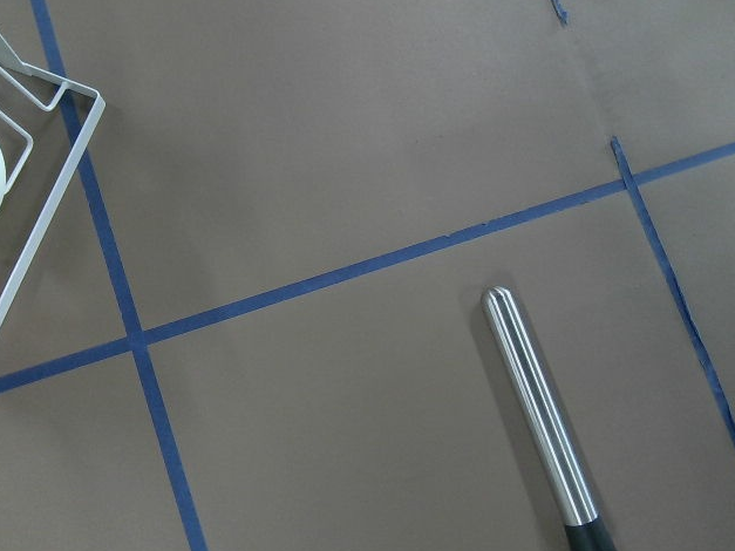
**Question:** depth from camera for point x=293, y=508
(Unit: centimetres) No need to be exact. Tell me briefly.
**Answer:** Around 37 centimetres.

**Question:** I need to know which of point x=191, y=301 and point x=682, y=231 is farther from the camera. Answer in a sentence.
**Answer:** Point x=682, y=231, it's more distant.

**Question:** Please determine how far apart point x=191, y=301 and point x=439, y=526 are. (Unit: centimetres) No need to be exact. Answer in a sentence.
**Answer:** They're about 23 centimetres apart.

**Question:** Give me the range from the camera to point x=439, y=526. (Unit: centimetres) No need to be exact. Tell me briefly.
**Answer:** About 38 centimetres from the camera.

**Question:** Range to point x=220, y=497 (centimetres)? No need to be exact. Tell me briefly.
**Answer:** 36 centimetres, roughly.

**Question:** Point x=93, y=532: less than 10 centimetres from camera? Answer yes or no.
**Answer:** No.

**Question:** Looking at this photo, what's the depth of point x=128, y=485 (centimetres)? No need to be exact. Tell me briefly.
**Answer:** 35 centimetres, roughly.

